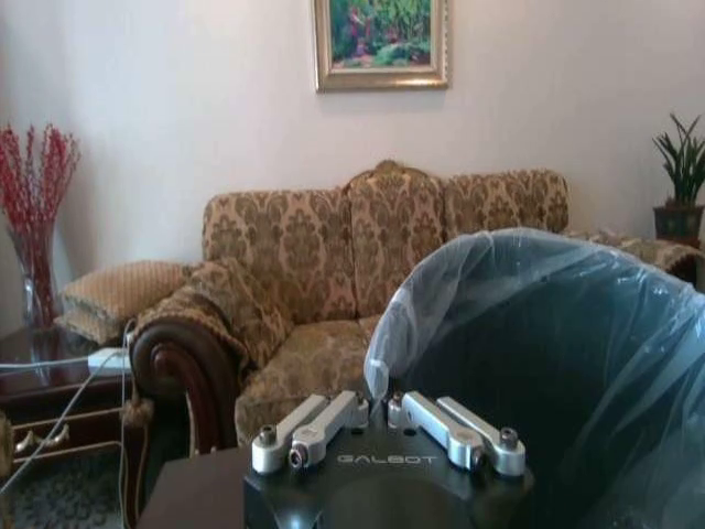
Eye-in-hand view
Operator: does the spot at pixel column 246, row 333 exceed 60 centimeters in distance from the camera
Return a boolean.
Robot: True
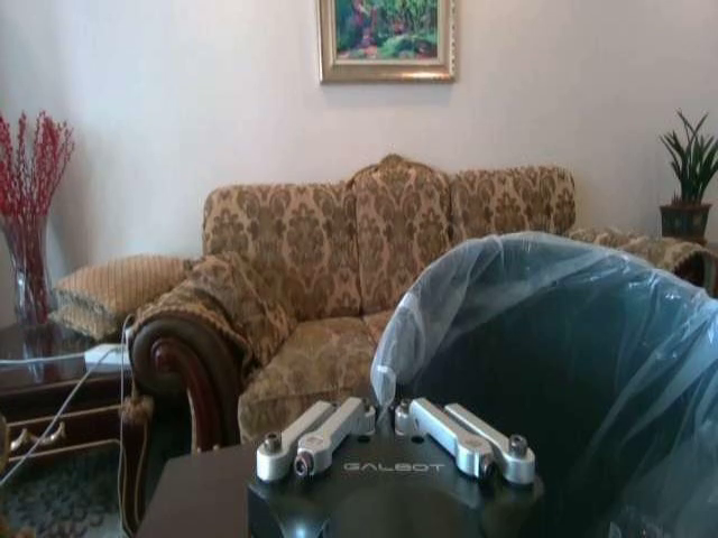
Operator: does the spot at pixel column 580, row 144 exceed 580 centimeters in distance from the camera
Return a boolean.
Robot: False
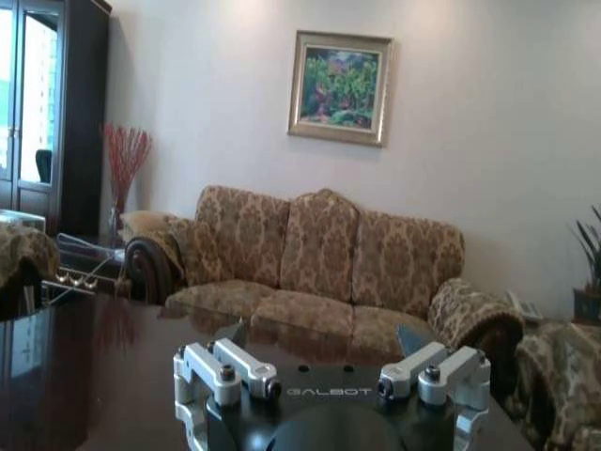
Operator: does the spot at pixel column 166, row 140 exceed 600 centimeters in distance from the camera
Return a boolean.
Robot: False
